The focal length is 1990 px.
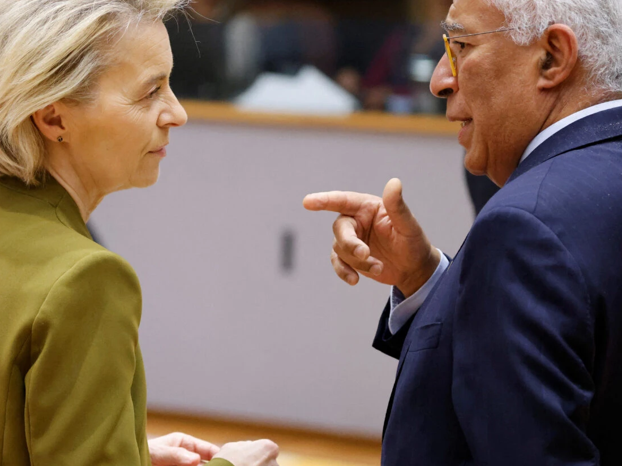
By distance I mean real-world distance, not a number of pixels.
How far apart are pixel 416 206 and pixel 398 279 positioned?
16.6 ft

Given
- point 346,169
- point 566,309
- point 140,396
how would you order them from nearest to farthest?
point 566,309 < point 140,396 < point 346,169

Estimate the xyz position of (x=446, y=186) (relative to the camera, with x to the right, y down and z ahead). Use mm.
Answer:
(572, -194, 8376)

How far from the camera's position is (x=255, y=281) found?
8.99m

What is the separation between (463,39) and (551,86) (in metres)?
0.21

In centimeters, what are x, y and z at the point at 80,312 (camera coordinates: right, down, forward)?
(-28, 9, 238)

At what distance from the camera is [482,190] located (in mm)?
4290

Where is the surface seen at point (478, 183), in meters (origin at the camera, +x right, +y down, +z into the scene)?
(0.36, -0.11, 4.32)

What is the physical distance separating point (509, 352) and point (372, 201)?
118 cm

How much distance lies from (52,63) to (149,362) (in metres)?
6.82

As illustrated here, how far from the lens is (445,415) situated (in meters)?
2.43

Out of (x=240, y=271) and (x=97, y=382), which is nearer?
(x=97, y=382)

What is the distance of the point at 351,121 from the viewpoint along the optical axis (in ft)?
28.4

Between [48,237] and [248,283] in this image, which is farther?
[248,283]

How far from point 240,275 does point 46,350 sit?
6684mm

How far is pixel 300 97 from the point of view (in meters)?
9.12

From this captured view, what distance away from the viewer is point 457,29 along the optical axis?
108 inches

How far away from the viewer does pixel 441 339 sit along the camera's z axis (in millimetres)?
2425

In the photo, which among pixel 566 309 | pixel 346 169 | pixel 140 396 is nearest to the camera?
pixel 566 309

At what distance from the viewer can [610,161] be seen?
2446 mm

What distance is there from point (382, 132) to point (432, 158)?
0.92 ft

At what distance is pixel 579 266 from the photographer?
2.21m

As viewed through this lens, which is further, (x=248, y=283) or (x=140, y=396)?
(x=248, y=283)
